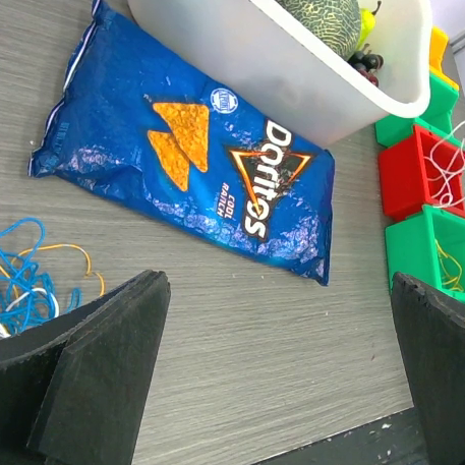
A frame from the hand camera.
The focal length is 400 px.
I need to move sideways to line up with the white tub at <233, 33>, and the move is 1.7 inches left.
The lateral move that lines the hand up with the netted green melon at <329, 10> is 2.0 inches right.
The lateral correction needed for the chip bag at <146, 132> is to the left.
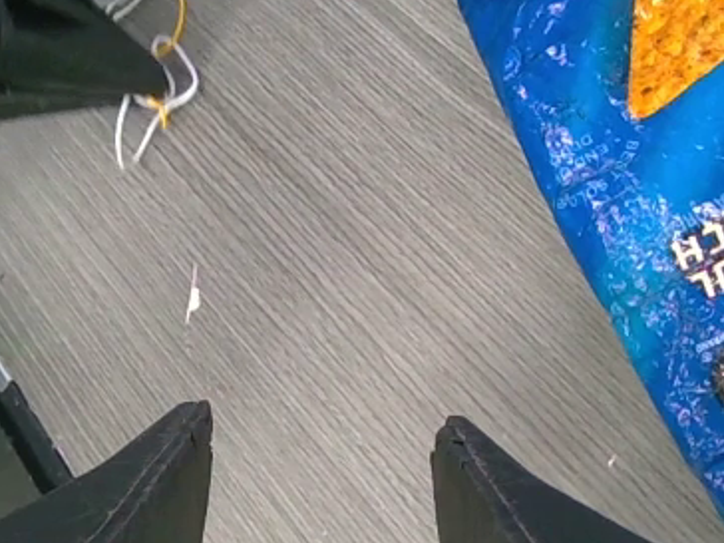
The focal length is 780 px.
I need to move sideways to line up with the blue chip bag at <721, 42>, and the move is 4.0 inches right.
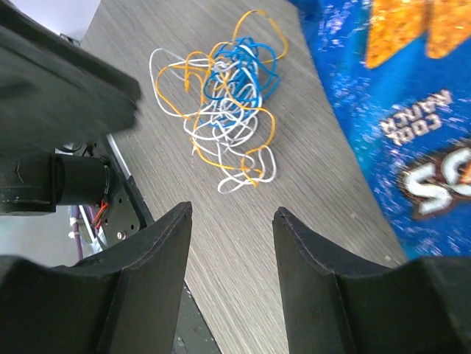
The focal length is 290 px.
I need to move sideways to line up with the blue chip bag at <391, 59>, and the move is 3.7 inches right.
